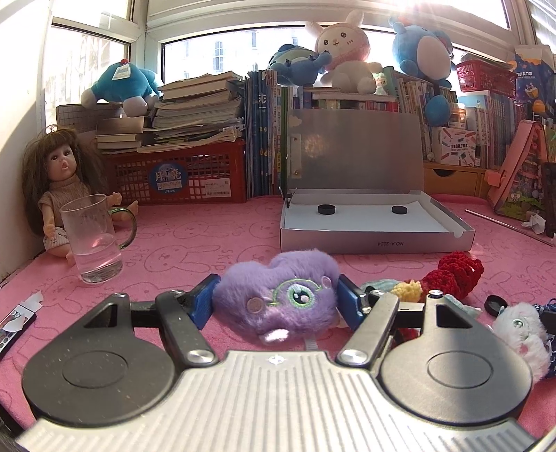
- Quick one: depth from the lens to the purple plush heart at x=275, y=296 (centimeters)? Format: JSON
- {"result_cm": 12.1}
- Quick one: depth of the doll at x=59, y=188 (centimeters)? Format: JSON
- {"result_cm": 34.6}
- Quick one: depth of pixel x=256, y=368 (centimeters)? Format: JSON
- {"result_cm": 5.7}
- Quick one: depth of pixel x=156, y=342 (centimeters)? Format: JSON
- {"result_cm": 19.2}
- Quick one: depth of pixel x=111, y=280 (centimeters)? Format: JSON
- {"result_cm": 28.5}
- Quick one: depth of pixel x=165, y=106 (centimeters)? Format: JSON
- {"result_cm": 52.3}
